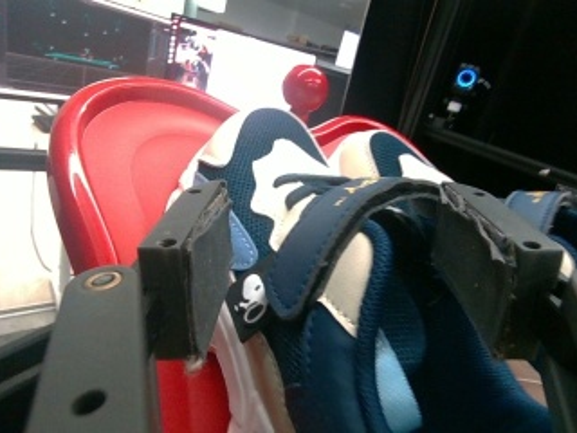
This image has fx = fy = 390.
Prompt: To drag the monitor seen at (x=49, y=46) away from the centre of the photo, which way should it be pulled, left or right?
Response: Left.

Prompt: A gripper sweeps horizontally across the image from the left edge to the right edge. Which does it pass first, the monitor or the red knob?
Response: The monitor.

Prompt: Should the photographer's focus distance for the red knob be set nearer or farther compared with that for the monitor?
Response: Nearer.

